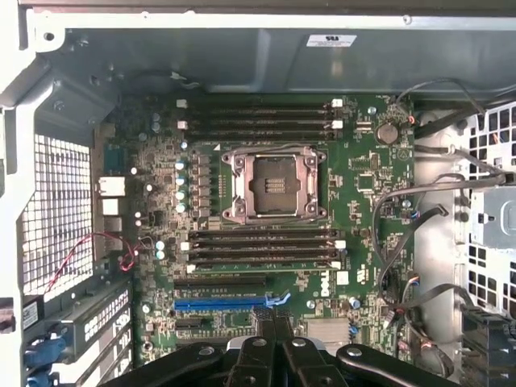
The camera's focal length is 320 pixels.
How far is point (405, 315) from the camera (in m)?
0.322
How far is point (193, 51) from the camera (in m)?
0.225
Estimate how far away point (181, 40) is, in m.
0.208
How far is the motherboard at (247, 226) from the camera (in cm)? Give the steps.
True span ~ 24.7 cm
Edges: (124, 231), (371, 222)
Apparent span = sqrt((371 - 124)**2 + (231 - 222)**2) = 247 px
Distance from the camera = focal length * true span / apparent span = 320 * 24.7 / 247 = 32.0 cm
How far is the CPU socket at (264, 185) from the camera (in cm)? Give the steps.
True span ~ 8.3 cm
Edges: (232, 186), (317, 184)
Apparent span = sqrt((317 - 232)**2 + (186 - 184)**2) = 85 px
Distance from the camera = focal length * true span / apparent span = 320 * 8.3 / 85 = 31.2 cm
